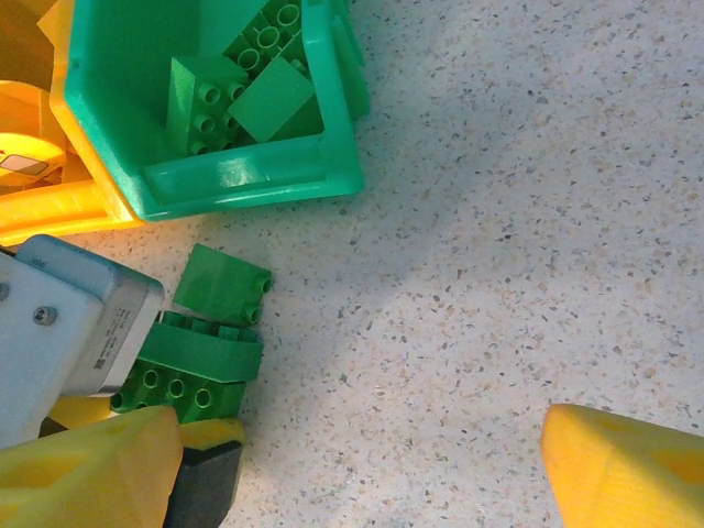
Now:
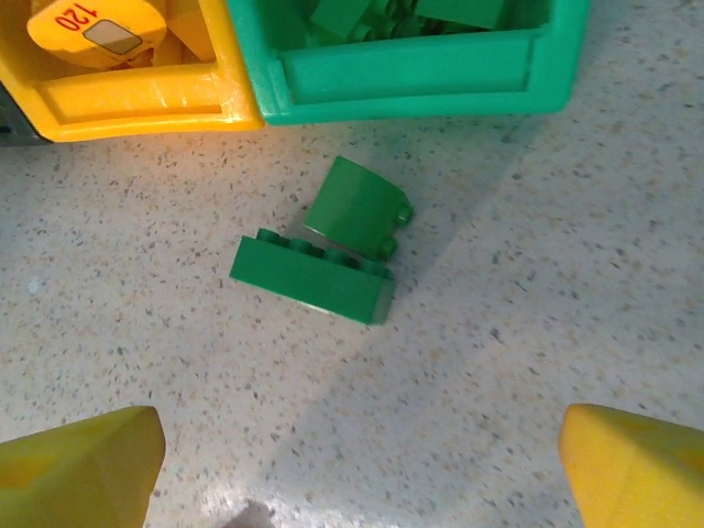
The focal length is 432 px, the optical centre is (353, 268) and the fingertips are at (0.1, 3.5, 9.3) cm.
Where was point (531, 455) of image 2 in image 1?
[380, 485]
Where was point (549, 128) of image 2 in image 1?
[375, 199]
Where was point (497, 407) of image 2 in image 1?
[349, 443]
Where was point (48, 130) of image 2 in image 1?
out of view
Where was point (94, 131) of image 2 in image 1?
[18, 237]
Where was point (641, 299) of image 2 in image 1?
[456, 337]
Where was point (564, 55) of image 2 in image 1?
[343, 152]
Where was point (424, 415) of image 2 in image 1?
[292, 455]
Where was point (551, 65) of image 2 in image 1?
[337, 160]
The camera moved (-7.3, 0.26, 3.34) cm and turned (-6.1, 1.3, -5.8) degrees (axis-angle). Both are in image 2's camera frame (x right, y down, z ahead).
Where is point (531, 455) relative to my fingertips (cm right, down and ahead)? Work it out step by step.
Match in image 1: (380, 485)
Lens distortion: small
With the camera's turn undone = (380, 485) rotated by (6.1, -1.3, 5.8) degrees = (350, 431)
Parallax in x = 350 - 531 = -181 px
Pixels from centre = 350 - 353 = -3 px
Depth = (focal length · move right - pixels from centre · move ahead) / parallax = (432 · (-7.3) - (-3) · 3.34) / (-181) = (-3153.6 - (-10.02)) / (-181) = -3143.58 / (-181) = 17.4 cm
Right of the camera = (x - centre x) · depth / focal length = (531 - 353) · 17.4 / 432 = 7.2 cm
Down from the camera = (y - centre y) · depth / focal length = (455 - 268) · 17.4 / 432 = 7.5 cm
Offset = (right, down, depth) - fingertips = (7.2, 7.5, 17.4) - (0.1, 3.5, 9.3) = (7.1, 4.0, 8.1) cm
If I closed now, would that point be between the fingertips? no
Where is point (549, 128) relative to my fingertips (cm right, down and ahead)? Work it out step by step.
Match in image 1: (375, 199)
Lens distortion: small
With the camera's turn undone = (375, 199) rotated by (6.1, -1.3, 5.8) degrees = (375, 153)
Parallax in x = 375 - 549 = -174 px
Pixels from centre = 375 - 353 = 22 px
Depth = (focal length · move right - pixels from centre · move ahead) / parallax = (432 · (-7.3) - 22 · 3.34) / (-174) = (-3153.6 - 73.48) / (-174) = -3227.08 / (-174) = 18.5 cm
Right of the camera = (x - centre x) · depth / focal length = (549 - 353) · 18.5 / 432 = 8.4 cm
Down from the camera = (y - centre y) · depth / focal length = (128 - 268) · 18.5 / 432 = -6.0 cm
Offset = (right, down, depth) - fingertips = (8.4, -6.0, 18.5) - (0.1, 3.5, 9.3) = (8.3, -9.5, 9.2) cm
If I closed now, would that point be between the fingertips? no
